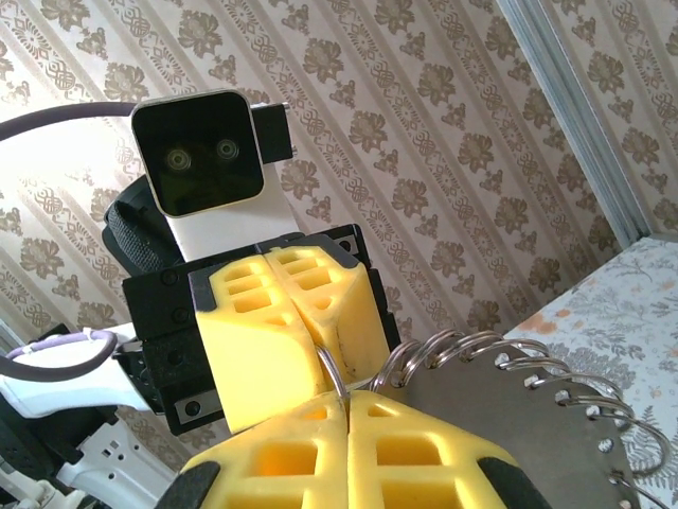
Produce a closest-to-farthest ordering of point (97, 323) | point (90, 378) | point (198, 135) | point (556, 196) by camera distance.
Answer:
point (198, 135), point (90, 378), point (97, 323), point (556, 196)

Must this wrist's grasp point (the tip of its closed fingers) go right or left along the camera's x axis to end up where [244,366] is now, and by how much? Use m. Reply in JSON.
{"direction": "left", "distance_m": 0.026}

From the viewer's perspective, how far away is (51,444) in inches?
14.92

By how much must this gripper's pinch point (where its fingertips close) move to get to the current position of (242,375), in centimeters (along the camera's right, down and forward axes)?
(-2.6, -0.5, 1.0)

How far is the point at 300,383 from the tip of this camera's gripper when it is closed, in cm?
1.2

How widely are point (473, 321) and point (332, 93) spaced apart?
1.602 ft

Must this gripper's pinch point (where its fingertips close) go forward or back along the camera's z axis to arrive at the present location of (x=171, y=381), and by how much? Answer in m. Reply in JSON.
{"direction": "forward", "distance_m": 0.065}

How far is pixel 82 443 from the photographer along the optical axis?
396 mm

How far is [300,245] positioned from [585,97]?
2.447ft

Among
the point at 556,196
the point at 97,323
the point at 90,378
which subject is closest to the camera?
the point at 90,378

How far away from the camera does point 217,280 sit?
13.1 centimetres

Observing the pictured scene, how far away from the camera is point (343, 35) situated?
669 millimetres

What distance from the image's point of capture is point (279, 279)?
4.88 inches

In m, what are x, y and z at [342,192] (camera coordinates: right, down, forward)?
(0.001, -0.106, 0.715)

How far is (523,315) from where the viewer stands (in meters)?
0.802

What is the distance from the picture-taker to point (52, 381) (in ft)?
1.081

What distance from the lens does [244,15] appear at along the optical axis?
64.5 cm

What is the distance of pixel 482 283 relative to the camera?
778mm

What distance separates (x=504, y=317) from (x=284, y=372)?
78.0 centimetres

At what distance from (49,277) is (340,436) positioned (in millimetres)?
780

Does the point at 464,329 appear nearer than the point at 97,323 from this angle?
No

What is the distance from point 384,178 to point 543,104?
0.315m

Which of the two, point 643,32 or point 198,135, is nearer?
point 198,135

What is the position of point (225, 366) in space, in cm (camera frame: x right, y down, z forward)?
(-3.0, 2.9, 10.6)

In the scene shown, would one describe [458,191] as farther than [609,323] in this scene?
Yes

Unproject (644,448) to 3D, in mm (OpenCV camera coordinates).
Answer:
(318, 204, 430)

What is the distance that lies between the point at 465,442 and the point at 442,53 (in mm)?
741
